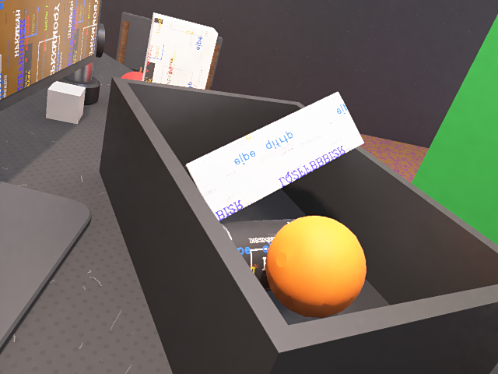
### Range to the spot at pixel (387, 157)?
Around 388.1 cm.

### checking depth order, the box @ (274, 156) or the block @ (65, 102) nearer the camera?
The box.

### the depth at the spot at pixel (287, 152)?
Around 39.7 cm.

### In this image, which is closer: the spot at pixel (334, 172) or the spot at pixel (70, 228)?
The spot at pixel (70, 228).

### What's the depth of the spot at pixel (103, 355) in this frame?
Around 30.8 cm.

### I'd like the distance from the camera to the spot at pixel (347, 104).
Around 412.8 cm.

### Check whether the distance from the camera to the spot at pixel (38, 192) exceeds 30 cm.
Yes.

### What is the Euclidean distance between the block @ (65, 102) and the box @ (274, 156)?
Around 36.8 cm.

